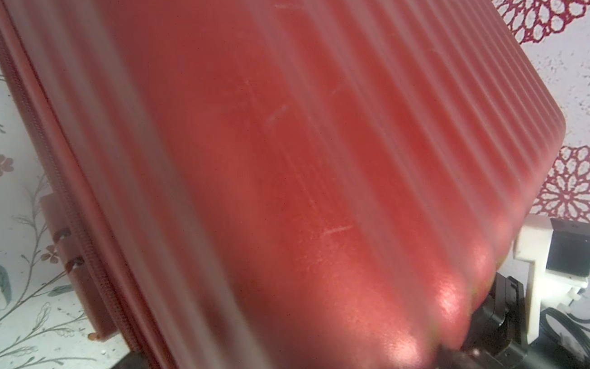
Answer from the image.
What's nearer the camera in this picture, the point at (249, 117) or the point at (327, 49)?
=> The point at (249, 117).
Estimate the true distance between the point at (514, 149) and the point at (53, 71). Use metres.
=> 0.203 m.
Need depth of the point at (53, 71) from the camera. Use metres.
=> 0.093 m.
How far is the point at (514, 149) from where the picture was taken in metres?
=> 0.162 m.
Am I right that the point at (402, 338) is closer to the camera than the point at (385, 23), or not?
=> Yes.
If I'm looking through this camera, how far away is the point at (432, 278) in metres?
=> 0.097 m.
